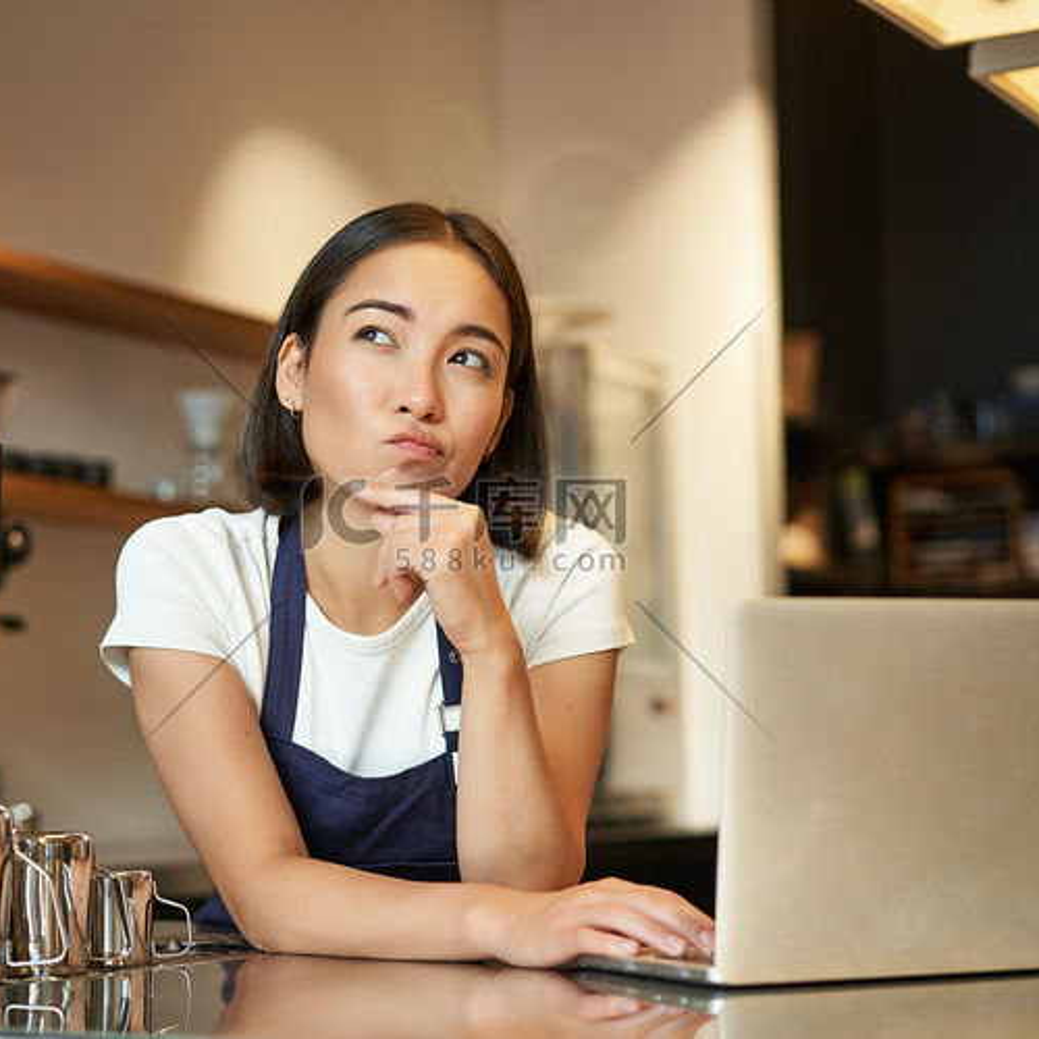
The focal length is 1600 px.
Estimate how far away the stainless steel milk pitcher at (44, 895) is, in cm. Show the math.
Edge pixels: (54, 832), (45, 975)
Actual size ≈ 9.1 cm
Size in pixels = √((54 − 45)² + (975 − 832)²) = 143 px
Distance = focal length × actual size ÷ size in pixels = 1600 × 9.1 ÷ 143 = 101.8 cm
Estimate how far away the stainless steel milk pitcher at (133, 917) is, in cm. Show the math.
Edge pixels: (87, 930), (195, 930)
Actual size ≈ 7.1 cm
Size in pixels = 195 − 87 = 108 px
Distance = focal length × actual size ÷ size in pixels = 1600 × 7.1 ÷ 108 = 105.2 cm
